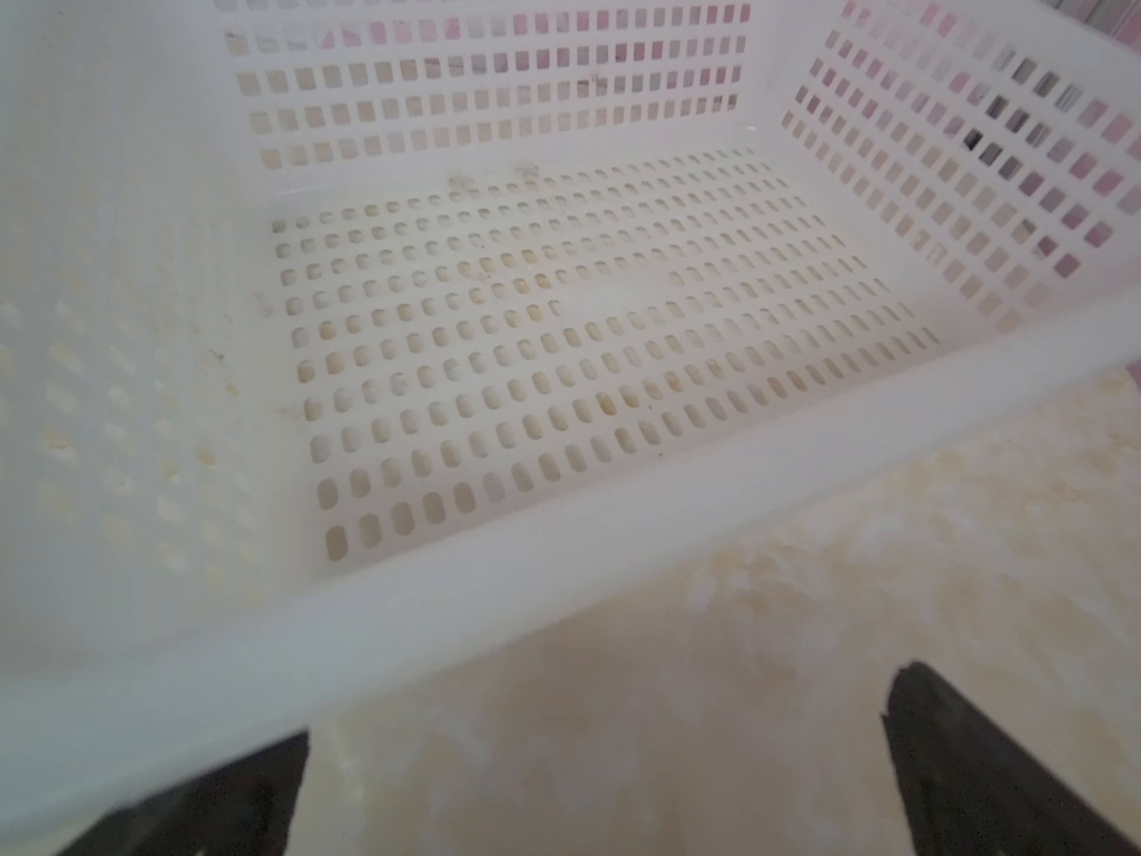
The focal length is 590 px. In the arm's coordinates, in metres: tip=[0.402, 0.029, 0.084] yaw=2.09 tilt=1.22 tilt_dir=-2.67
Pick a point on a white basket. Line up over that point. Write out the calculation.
White basket: pixel (352, 223)
Going straight down, the gripper lands at: (552, 788)
Gap right in the picture ≈ -0.096 m
Gap up in the picture ≈ 0.189 m
Picture right, in the arm's axes = (cos(yaw), sin(yaw)) = (cos(2.09), sin(2.09)) = (-0.496, 0.868)
Picture up, in the arm's axes = (-sin(yaw), cos(yaw)) = (-0.868, -0.496)
Move = gap right × picture right + gap up × picture up = -0.096 × (-0.496, 0.868) + 0.189 × (-0.868, -0.496) = (-0.116, -0.177) m
New position = tip + move = (0.402, 0.029) + (-0.116, -0.177) = (0.286, -0.148) m
Distance to move = √((-0.116)² + (-0.177)²) = 0.212 m
Lined up before moving (within 0.02 m)? 0.212 ≥ 0.02, so no
